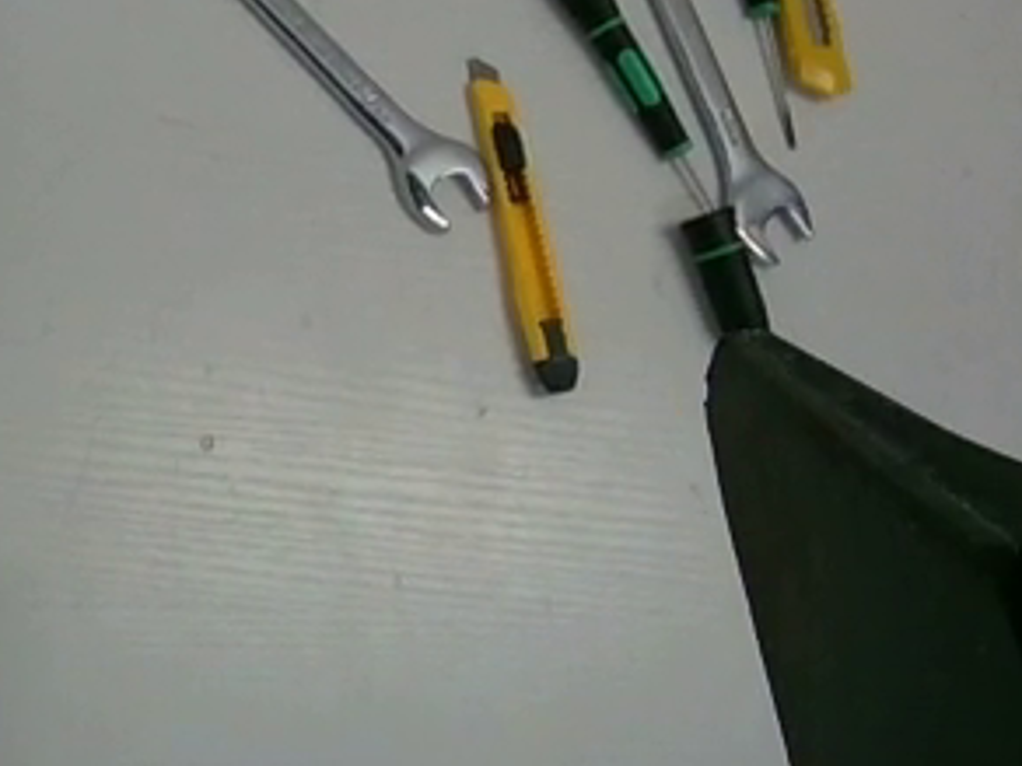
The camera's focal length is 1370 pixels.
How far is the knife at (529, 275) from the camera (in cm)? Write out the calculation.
Physical size ≈ 10.4 cm
Edge pixels: (488, 69), (553, 394)
Apparent size = √((553 − 488)² + (394 − 69)²) = 331 px
Depth = focal length × physical size ÷ apparent size = 1370 × 10.4 ÷ 331 = 43.0 cm
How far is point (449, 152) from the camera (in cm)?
41.9
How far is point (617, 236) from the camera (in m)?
0.44
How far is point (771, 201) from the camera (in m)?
0.45
